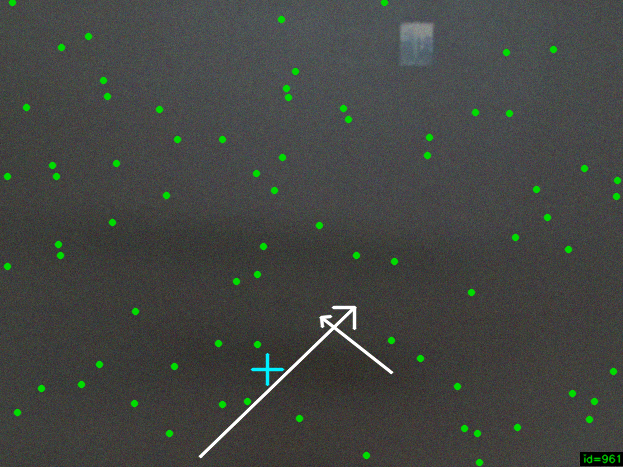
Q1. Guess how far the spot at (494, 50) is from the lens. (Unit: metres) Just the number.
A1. 0.509

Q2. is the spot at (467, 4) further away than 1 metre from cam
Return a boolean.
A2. False

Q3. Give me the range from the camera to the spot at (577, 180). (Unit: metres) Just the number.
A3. 0.527

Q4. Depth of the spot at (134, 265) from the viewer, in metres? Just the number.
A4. 0.547

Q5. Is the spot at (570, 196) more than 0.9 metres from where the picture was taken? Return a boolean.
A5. False

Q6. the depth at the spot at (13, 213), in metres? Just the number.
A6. 0.541

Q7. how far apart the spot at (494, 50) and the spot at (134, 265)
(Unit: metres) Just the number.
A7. 0.319

